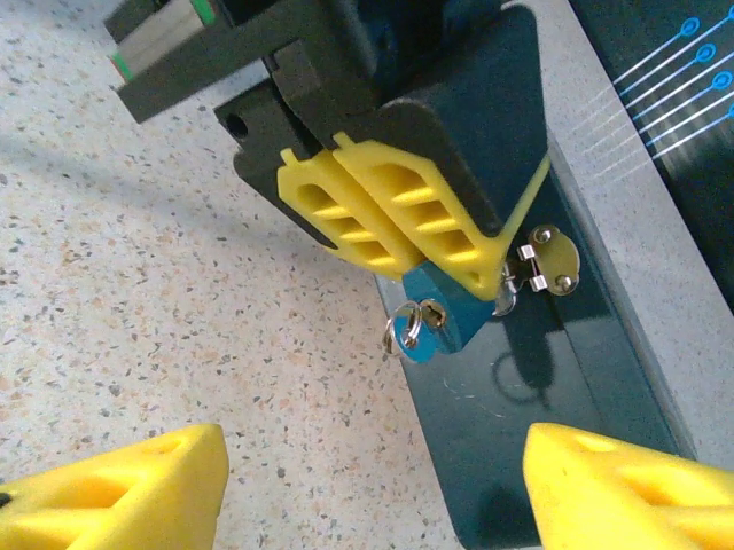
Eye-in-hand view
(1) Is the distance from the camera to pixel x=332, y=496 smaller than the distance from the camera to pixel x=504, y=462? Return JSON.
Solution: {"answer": false}
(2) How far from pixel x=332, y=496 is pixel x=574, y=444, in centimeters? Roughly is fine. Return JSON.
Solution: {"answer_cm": 13}
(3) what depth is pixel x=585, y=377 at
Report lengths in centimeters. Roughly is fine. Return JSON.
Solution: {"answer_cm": 13}
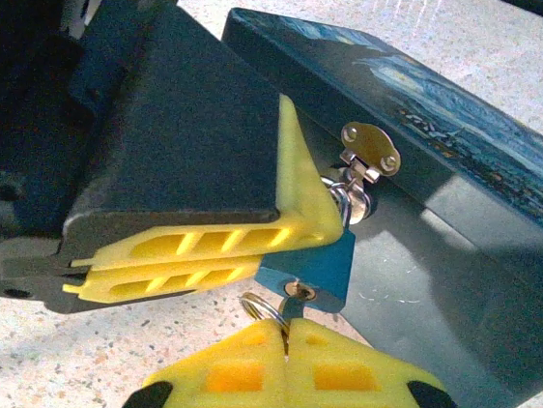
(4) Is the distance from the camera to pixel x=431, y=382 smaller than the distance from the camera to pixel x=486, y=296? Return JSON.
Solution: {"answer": true}
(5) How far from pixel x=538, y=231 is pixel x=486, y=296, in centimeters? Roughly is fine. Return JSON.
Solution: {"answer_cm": 3}
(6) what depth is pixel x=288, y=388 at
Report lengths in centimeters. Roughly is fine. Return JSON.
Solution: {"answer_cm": 6}
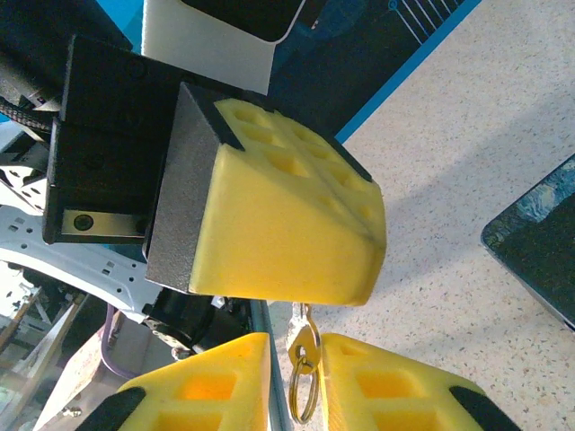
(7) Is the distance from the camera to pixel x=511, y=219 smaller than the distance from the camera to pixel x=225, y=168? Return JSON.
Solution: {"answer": false}
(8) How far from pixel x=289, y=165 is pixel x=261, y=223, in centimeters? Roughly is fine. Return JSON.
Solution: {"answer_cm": 2}
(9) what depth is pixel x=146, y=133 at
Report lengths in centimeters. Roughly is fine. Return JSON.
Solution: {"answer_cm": 11}
